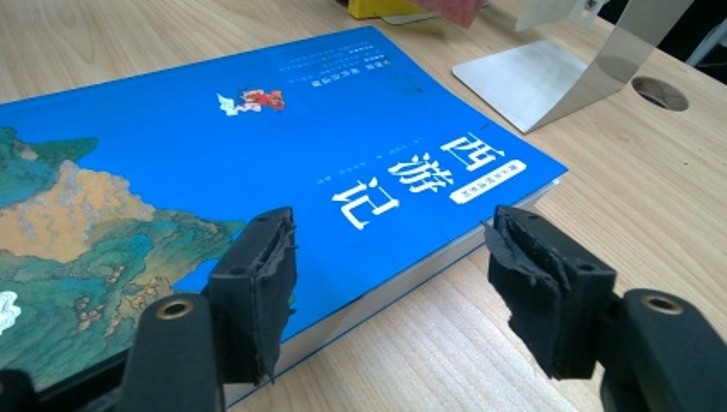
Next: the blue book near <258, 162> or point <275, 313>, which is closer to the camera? point <275, 313>
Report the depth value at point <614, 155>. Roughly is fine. 264 millimetres
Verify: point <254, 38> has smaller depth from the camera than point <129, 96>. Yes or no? no
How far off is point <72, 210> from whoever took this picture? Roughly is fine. 142 millimetres
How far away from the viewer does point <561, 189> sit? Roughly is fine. 235 millimetres
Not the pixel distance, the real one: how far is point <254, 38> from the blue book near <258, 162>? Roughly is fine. 166 millimetres
